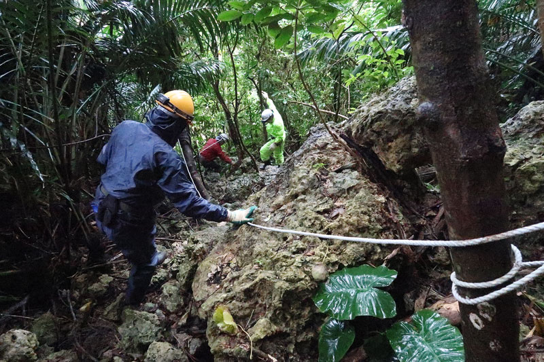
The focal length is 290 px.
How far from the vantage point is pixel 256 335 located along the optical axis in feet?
5.18

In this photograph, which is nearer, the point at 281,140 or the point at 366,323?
the point at 366,323

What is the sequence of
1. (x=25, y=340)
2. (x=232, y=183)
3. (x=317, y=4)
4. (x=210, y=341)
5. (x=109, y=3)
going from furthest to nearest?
(x=232, y=183) → (x=109, y=3) → (x=25, y=340) → (x=210, y=341) → (x=317, y=4)

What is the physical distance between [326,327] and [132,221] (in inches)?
69.4

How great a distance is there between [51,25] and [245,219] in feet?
7.26

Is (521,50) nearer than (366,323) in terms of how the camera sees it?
No

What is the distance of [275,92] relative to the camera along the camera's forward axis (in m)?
6.58

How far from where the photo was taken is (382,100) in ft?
7.29

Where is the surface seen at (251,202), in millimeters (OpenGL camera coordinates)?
(-204, -214, -2875)

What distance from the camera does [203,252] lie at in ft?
8.16

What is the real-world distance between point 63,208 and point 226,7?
286cm

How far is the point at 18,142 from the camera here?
89.0 inches

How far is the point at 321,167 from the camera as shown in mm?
2496

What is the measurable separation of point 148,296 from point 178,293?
0.49 metres

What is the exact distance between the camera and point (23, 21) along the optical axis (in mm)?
2363

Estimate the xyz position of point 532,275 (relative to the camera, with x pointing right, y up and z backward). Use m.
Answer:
(0.63, -0.23, -0.71)

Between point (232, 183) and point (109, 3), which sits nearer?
point (109, 3)

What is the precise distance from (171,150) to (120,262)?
182cm

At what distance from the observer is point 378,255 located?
1.78 metres

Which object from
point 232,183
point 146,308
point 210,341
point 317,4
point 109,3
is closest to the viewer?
point 317,4

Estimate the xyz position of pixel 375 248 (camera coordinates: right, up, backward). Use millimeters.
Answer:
(637, -420, -1803)

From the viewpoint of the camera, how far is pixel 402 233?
1.94m

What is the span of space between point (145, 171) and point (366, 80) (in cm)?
286
